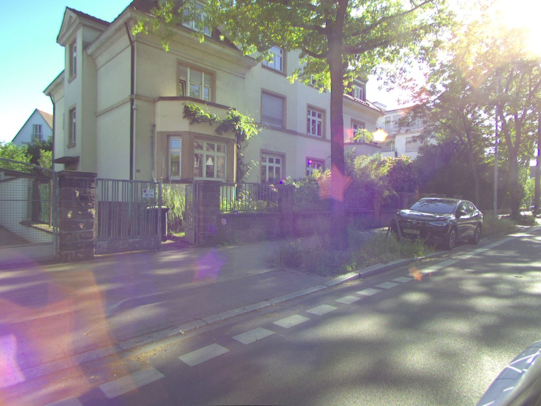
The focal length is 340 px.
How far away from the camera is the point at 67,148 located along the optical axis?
16.7m

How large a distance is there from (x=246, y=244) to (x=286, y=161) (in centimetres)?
1046

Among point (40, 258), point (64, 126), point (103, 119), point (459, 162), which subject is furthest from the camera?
point (459, 162)

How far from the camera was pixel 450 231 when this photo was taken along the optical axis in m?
10.8

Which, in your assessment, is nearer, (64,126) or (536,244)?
(536,244)

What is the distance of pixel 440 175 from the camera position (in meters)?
27.1

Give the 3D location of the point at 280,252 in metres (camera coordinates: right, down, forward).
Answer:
(0.23, 1.10, 7.83)

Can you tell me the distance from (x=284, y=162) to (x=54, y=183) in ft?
45.6

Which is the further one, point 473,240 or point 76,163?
point 76,163

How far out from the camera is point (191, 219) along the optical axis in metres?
9.67

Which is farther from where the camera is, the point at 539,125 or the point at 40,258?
the point at 539,125

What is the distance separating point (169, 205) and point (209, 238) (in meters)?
2.38

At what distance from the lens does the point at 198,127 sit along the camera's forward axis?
13.4 m

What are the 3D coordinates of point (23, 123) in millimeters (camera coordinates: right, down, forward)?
(-38868, -11997, 50090)

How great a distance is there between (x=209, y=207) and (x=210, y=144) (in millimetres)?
7148

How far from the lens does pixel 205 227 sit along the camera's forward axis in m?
9.18

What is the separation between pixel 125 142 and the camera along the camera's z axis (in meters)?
13.3

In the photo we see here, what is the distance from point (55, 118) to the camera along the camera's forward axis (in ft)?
68.5

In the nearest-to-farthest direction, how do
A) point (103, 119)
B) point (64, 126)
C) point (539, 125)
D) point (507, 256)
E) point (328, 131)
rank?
point (507, 256) → point (103, 119) → point (64, 126) → point (328, 131) → point (539, 125)

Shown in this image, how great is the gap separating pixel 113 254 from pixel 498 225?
53.9ft

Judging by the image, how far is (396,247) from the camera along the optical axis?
9.80 meters

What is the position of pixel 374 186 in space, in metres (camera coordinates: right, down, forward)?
(5.15, -0.81, 17.11)

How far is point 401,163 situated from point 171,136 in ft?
56.8
